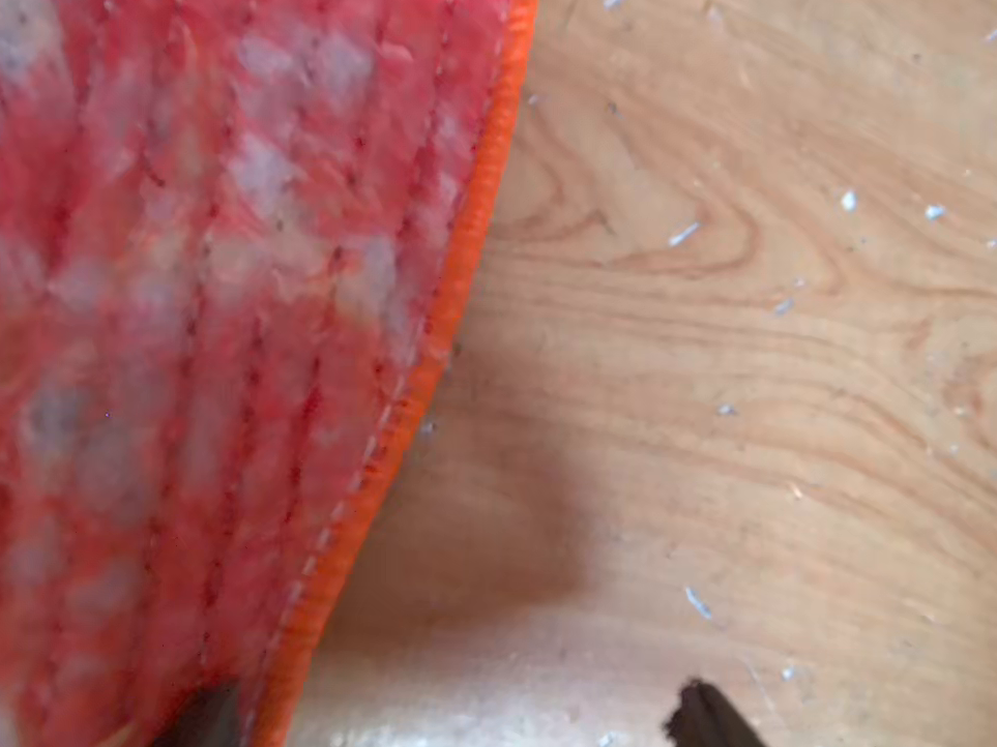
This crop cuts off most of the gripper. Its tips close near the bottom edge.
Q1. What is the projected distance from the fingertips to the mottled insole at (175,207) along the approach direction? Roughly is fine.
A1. 1in

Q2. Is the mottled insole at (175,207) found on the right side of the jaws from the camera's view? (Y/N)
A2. N

